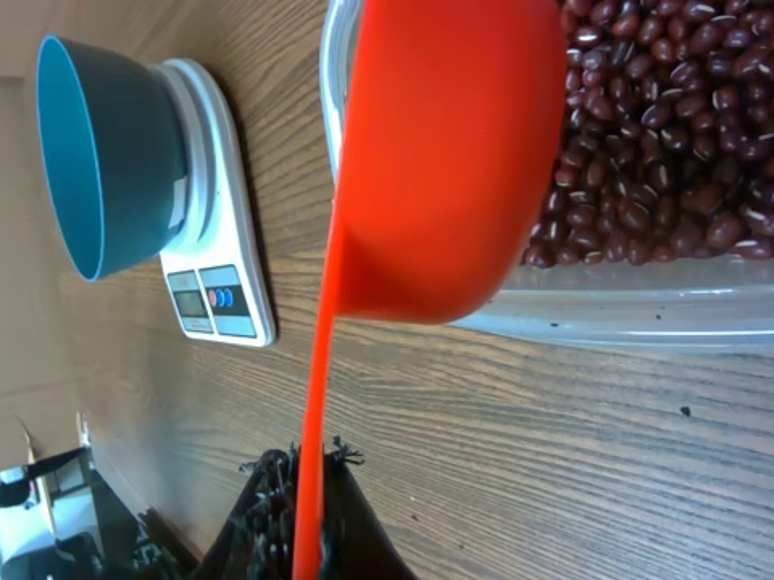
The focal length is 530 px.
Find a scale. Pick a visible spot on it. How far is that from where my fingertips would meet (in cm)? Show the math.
Where the fingertips would meet: at (313, 479), depth ≈ 9.5 cm
Scale: at (226, 242), depth ≈ 36.6 cm
Ahead = object depth - fingertip depth = 36.6 - 9.5 = 27.1 cm
Right of the fingertips ≈ -6.1 cm
Down from the fingertips ≈ -6.6 cm
Straight-line distance = sqrt(ahead^2 + right^2 + down^2) = sqrt(27.1^2 + (-6.1)^2 + (-6.6)^2) = 28.6 cm
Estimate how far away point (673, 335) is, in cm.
10.2
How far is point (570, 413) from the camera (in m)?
0.203
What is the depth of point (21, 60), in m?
0.885
